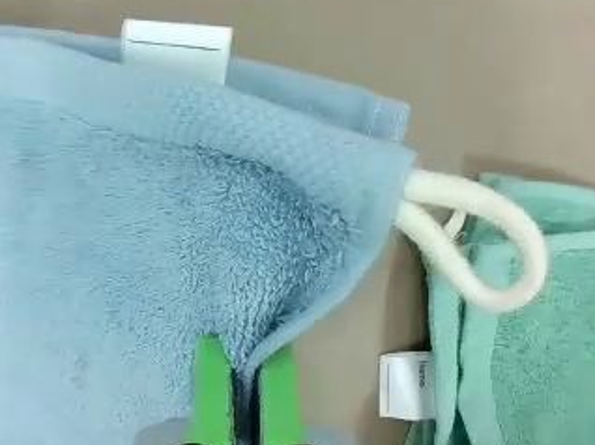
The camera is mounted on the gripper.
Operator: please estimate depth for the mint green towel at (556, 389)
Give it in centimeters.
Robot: ~30.4 centimeters.
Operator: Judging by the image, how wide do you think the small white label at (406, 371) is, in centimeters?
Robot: ~2.3 centimeters.
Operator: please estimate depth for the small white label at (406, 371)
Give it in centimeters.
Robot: ~28.3 centimeters.
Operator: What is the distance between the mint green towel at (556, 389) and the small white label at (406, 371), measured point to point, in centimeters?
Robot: ~8.9 centimeters.
